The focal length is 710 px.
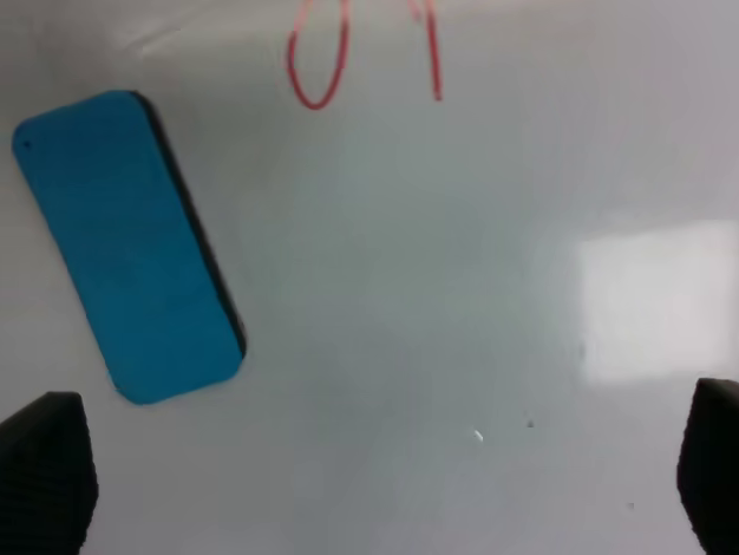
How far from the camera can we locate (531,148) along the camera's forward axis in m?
0.269

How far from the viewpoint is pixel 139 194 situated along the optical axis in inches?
10.23

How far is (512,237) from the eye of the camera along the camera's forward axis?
0.904ft

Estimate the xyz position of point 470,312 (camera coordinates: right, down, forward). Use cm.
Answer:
(4.0, 1.4, 28.1)

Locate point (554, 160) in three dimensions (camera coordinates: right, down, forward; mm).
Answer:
(70, -44, 270)

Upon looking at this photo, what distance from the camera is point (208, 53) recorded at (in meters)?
0.265

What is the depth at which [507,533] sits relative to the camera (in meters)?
0.298

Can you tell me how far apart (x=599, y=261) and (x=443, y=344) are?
0.068 metres

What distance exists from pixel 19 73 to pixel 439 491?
0.230 meters

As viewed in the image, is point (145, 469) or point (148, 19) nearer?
point (148, 19)

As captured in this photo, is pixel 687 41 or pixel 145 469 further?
pixel 145 469

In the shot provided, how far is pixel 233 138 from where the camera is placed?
0.270 m

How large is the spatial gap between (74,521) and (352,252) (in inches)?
6.93

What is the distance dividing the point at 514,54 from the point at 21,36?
0.181 meters

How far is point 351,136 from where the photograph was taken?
0.269m

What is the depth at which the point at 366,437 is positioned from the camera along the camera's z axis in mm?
291

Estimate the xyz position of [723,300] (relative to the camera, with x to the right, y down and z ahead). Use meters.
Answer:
(0.137, 0.009, 0.279)

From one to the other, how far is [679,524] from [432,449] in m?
0.107

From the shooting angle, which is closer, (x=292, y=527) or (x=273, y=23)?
(x=273, y=23)

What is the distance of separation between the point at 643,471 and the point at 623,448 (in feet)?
0.044

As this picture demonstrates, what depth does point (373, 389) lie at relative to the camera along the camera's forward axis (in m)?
0.287
